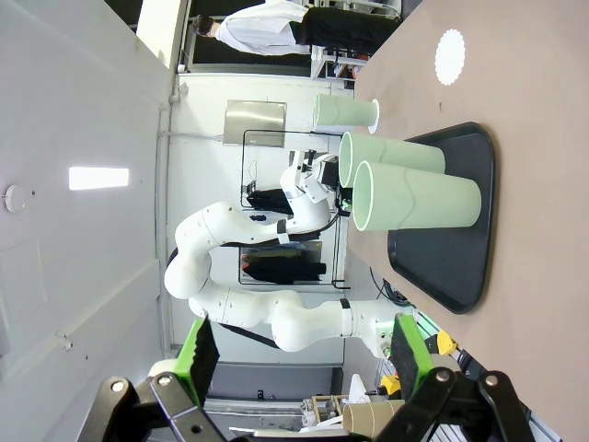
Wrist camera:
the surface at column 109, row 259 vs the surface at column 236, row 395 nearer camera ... surface at column 109, row 259
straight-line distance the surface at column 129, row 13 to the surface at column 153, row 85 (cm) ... 130
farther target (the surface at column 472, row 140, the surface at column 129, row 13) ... surface at column 129, row 13
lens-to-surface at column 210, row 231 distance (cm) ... 83
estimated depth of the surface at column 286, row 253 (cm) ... 384
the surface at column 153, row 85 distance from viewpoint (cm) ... 344
